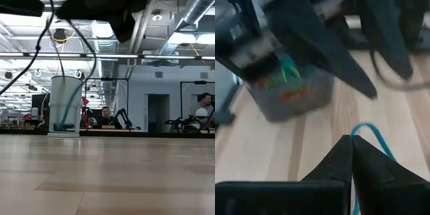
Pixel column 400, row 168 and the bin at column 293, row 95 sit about 24.6 cm from each other.
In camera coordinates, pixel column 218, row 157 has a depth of 29.3 cm.
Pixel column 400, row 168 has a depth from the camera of 6.6 cm.
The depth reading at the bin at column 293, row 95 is 29.8 cm.
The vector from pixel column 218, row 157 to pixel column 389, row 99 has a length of 29.4 cm.
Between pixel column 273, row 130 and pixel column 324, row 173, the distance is 26.9 cm.
